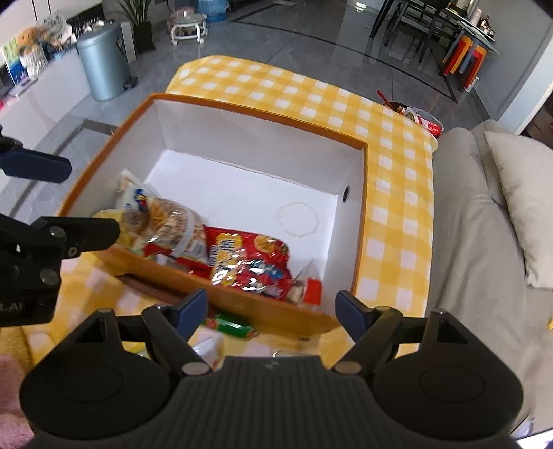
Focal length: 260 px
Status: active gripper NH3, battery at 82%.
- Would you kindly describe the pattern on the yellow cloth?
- Yellow and white checks
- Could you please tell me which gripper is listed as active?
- The active gripper is NH3.
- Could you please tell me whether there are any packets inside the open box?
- Yes, there are.
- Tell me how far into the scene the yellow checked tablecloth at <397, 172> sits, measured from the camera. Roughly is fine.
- 433 millimeters.
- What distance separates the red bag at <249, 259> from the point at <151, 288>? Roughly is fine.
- 114 millimeters.
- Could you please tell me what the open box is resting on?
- A table with a cloth on it
